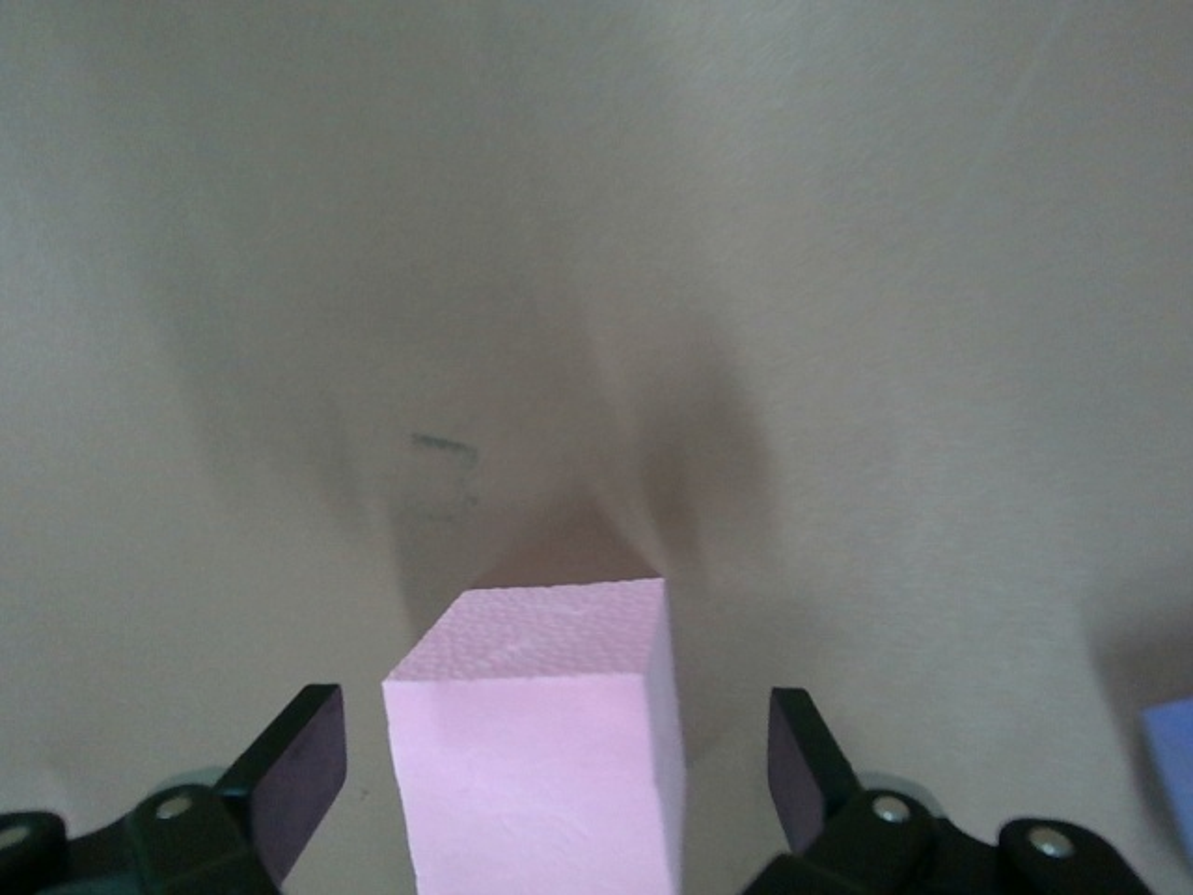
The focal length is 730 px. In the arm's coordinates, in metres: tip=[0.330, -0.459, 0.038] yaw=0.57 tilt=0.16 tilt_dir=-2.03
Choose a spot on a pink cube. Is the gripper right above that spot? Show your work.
Pink cube: pixel (541, 746)
Spot straight below the gripper: (557, 728)
Gap right in the image: about 0.000 m
Gap up in the image: about 0.006 m (measured parallel to the ground, though from here the point appears below the landing spot)
Image right, in the arm's axes = (cos(yaw), sin(yaw)) = (cos(0.57), sin(0.57)) = (0.842, 0.540)
Image up, in the arm's axes = (-sin(yaw), cos(yaw)) = (-0.540, 0.842)
Move = gap right * image right + gap up * image up = 0.000 * (0.842, 0.540) + 0.006 * (-0.540, 0.842) = (-0.003, 0.005) m
Target = tip + move = (0.330, -0.459) + (-0.003, 0.005) = (0.327, -0.454) m
Length of the move = sqrt((-0.003)^2 + 0.005^2) = 0.006 m
Lined up (within 0.02 m)? 0.006 < 0.02, so yes
